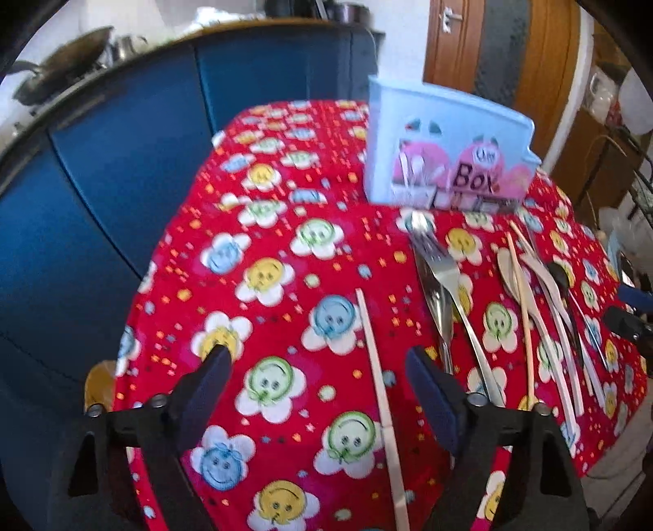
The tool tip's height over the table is 0.6 inches.
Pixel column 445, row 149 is 2.4 inches above the table.
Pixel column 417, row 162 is 1.8 inches above the table.
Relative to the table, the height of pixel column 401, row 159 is 1.8 inches.
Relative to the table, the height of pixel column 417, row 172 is 1.4 inches.
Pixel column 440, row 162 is 1.9 inches above the table.
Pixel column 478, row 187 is 1.1 inches above the table.
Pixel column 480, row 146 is 2.7 inches above the table.
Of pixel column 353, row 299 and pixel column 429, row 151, pixel column 353, row 299 is lower.
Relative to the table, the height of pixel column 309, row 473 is 0.0 inches.
